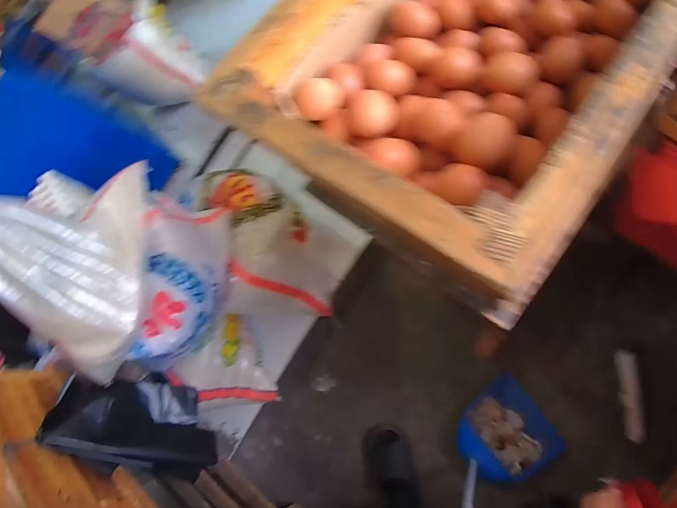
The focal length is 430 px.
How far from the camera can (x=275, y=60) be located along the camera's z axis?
15.12 inches

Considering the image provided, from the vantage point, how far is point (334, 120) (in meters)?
0.41

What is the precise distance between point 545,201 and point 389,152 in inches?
7.18

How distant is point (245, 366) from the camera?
118.1cm

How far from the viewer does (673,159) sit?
0.41m

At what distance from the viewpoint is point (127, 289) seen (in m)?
0.73

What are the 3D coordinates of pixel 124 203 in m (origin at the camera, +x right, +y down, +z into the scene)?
(-0.444, -0.117, 0.801)

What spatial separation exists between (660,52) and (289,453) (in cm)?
137.2

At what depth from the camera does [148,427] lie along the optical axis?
0.99 meters

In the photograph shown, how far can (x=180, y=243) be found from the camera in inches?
33.06

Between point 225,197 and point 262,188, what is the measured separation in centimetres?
11.2

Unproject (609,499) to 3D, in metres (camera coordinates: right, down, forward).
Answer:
(0.378, 0.347, 0.446)

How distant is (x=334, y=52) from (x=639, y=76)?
0.30m

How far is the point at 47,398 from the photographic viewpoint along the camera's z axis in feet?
2.62

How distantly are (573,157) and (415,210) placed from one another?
4.23 inches

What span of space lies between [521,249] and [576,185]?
0.194 ft

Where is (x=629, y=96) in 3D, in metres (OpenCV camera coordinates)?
(0.194, -0.121, 0.236)

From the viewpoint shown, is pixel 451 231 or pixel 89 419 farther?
pixel 89 419

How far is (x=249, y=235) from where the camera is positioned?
3.314 ft
